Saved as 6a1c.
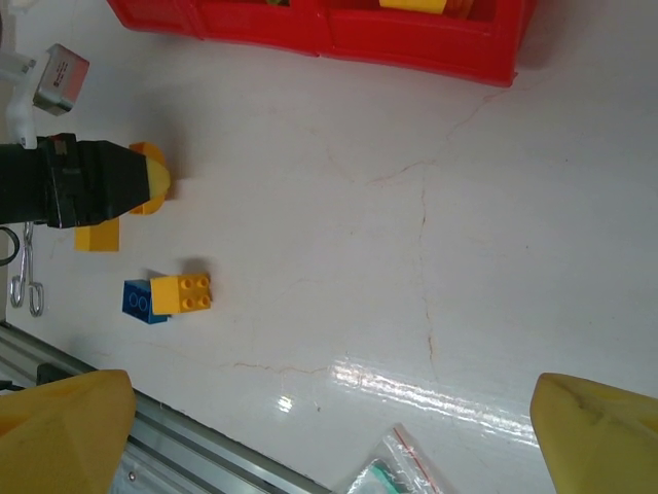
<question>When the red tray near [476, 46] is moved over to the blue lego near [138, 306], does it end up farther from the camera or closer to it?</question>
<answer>farther</answer>
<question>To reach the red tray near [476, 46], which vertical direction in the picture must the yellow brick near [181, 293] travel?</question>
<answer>up</answer>
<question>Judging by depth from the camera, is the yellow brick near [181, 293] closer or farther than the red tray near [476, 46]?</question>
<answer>farther</answer>
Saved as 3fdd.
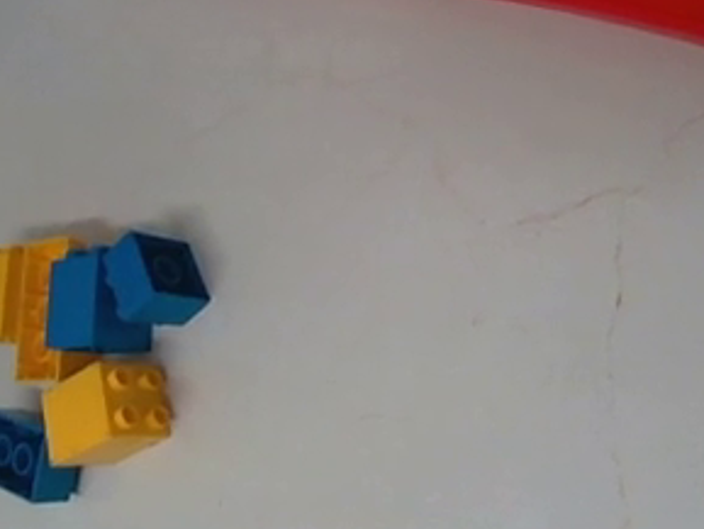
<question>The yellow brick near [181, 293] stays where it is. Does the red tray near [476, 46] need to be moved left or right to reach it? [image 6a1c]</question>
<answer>left</answer>
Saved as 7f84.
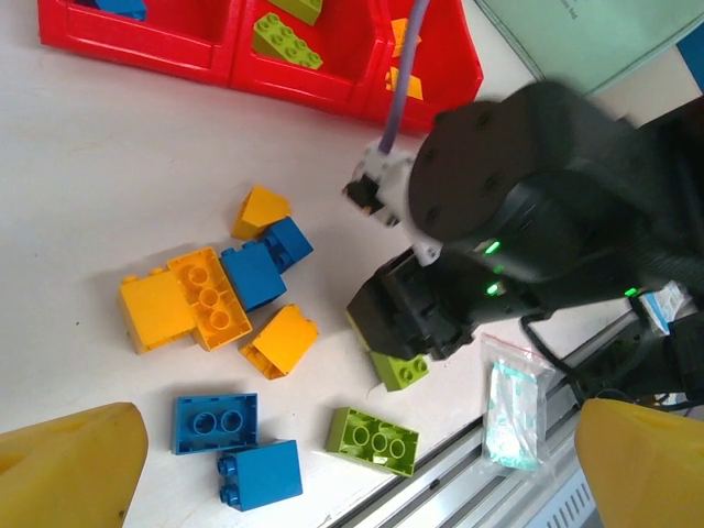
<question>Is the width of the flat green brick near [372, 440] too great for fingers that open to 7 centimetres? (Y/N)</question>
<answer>N</answer>
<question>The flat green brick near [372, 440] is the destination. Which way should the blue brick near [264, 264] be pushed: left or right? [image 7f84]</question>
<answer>right</answer>
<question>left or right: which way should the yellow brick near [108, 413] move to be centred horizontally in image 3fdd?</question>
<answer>right</answer>
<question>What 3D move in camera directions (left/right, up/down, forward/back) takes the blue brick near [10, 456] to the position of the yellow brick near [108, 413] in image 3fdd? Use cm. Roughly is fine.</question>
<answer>right: 6 centimetres, up: 3 centimetres, back: 4 centimetres</answer>
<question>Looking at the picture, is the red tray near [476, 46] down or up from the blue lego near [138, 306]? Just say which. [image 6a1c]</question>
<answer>up</answer>
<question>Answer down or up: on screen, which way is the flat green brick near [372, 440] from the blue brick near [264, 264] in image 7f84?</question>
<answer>down</answer>
